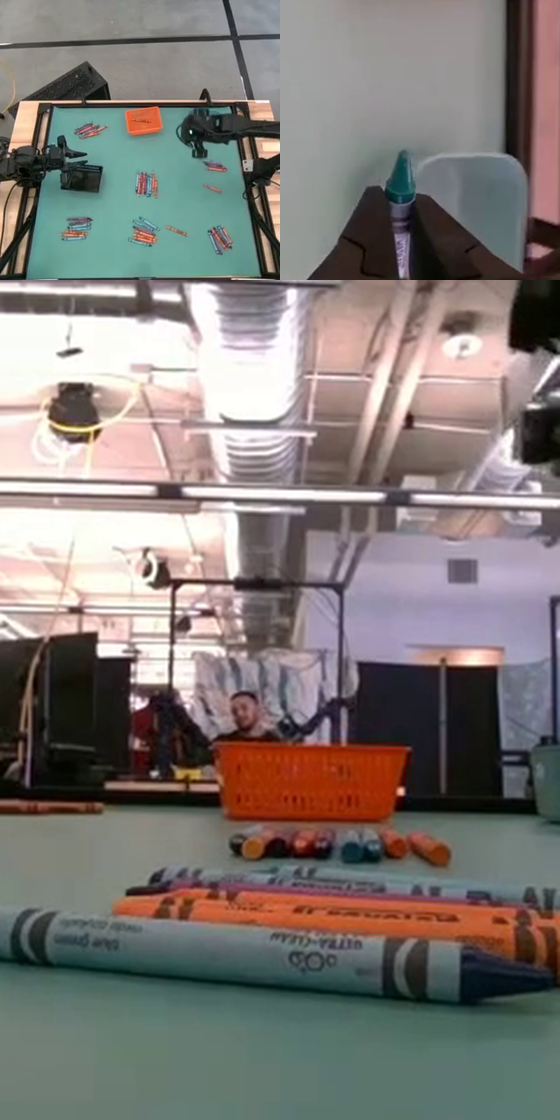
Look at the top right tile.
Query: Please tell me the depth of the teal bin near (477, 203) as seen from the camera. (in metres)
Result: About 0.277 metres.
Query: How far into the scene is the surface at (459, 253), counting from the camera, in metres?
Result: About 0.073 metres.
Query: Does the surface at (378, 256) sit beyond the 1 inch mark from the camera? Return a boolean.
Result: True
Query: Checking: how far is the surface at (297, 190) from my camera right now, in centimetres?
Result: About 24.1 centimetres.
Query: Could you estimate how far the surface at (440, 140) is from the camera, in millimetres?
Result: About 312 millimetres.
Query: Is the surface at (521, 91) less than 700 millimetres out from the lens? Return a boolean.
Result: True
